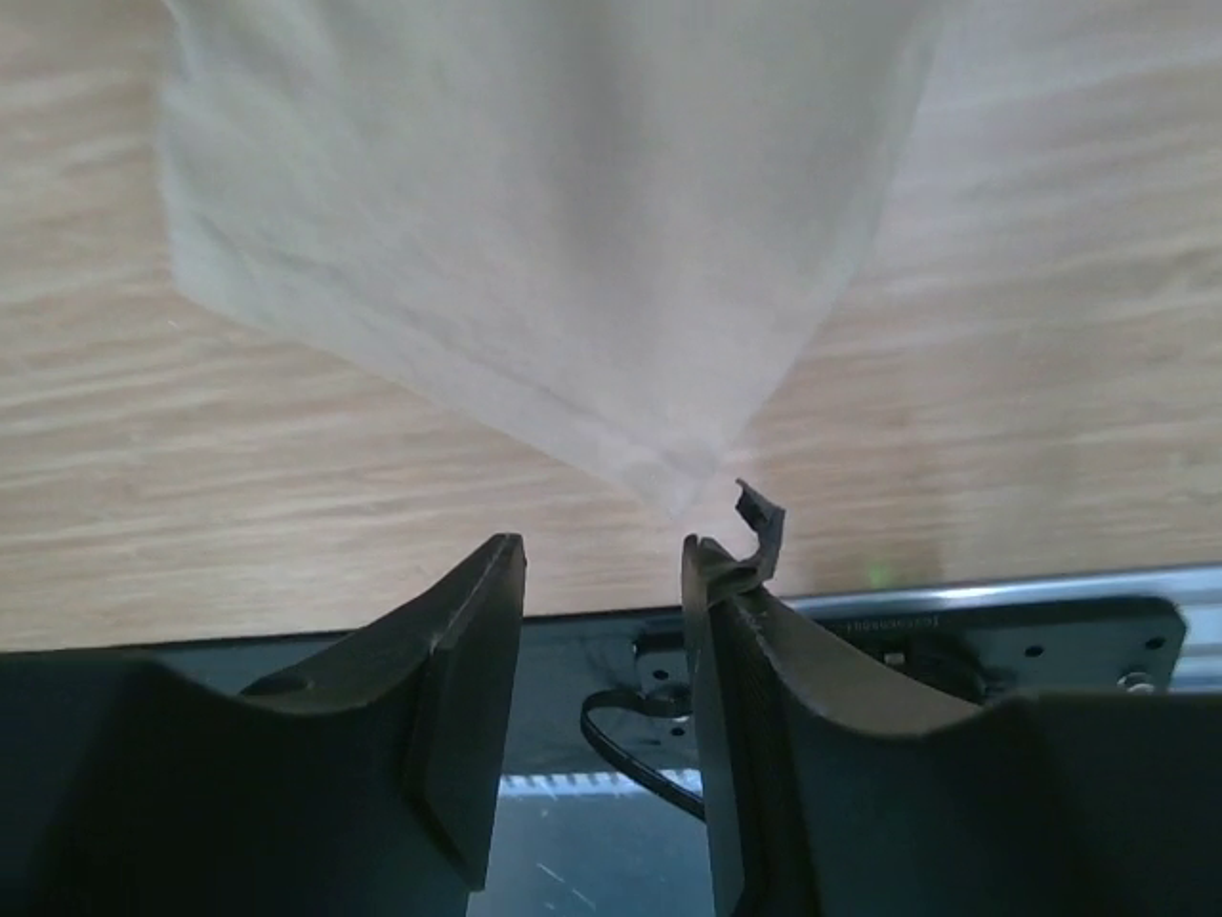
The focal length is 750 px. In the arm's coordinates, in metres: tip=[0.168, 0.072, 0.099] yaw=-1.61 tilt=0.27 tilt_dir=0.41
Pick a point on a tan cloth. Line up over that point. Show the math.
Tan cloth: pixel (583, 218)
Going straight down, the gripper lands at: (641, 337)
Error right in the picture: about -0.016 m
Error up in the picture: about 0.035 m
Picture right, in the arm's axes = (cos(yaw), sin(yaw)) = (cos(-1.61), sin(-1.61)) = (-0.039, -0.999)
Picture up, in the arm's axes = (-sin(yaw), cos(yaw)) = (0.999, -0.039)
Move = error right * picture right + error up * picture up = -0.016 * (-0.039, -0.999) + 0.035 * (0.999, -0.039) = (0.036, 0.015) m
Goal = tip + move = (0.168, 0.072) + (0.036, 0.015) = (0.204, 0.087) m
Distance to move = sqrt(0.036^2 + 0.015^2) = 0.039 m
Already lined up (within 0.02 m)? 0.039 >= 0.02, so no
